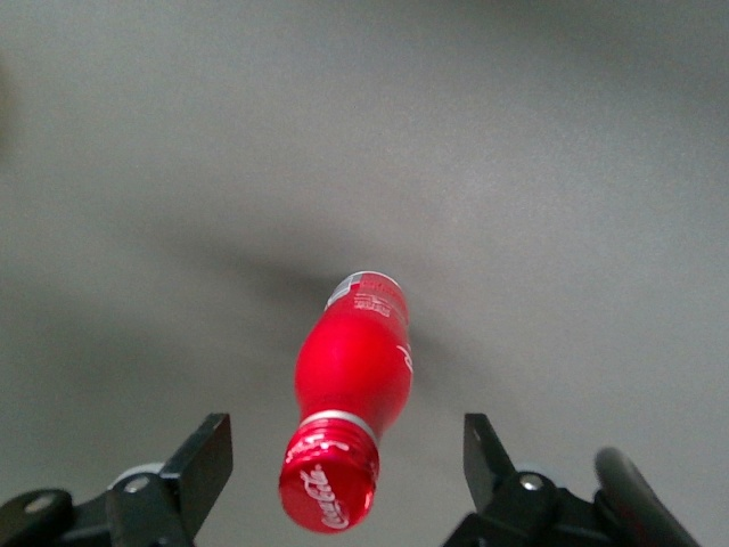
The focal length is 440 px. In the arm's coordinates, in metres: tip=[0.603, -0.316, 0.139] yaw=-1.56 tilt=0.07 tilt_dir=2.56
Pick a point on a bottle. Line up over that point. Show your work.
Bottle: pixel (354, 365)
Spot straight below the gripper: (342, 425)
Offset right in the image ≈ 0.004 m
Offset up in the image ≈ 0.021 m
Image right, in the arm's axes = (cos(yaw), sin(yaw)) = (cos(-1.56), sin(-1.56)) = (0.011, -1.000)
Image up, in the arm's axes = (-sin(yaw), cos(yaw)) = (1.000, 0.011)
Move = offset right × image right + offset up × image up = 0.004 × (0.011, -1.000) + 0.021 × (1.000, 0.011) = (0.021, -0.004) m
Target = tip + move = (0.603, -0.316) + (0.021, -0.004) = (0.624, -0.320) m
Distance to move = √(0.021² + (-0.004)²) = 0.021 m
Lined up before moving (within 0.02 m)? 0.021 ≥ 0.02, so no
